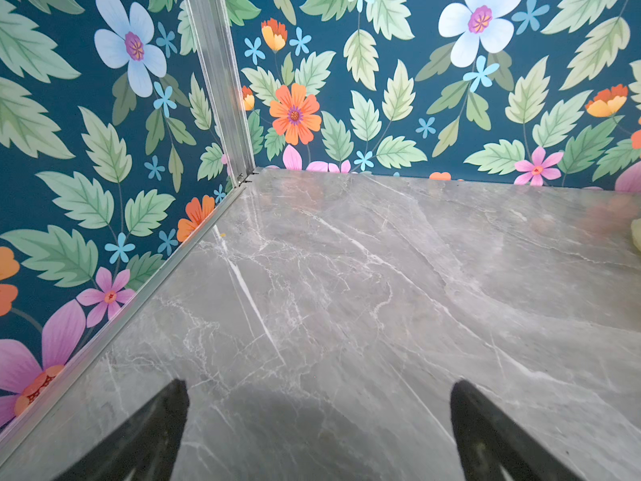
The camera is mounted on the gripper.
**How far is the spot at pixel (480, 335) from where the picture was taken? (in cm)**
21.0 centimeters.

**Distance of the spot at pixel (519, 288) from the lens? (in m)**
0.244 meters.

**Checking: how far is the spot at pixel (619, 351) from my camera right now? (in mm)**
195 millimeters.

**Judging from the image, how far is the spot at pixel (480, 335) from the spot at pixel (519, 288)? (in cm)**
7.1 centimeters.

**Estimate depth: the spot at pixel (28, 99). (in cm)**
22.3 centimeters.

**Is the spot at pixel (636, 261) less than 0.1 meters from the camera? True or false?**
False.

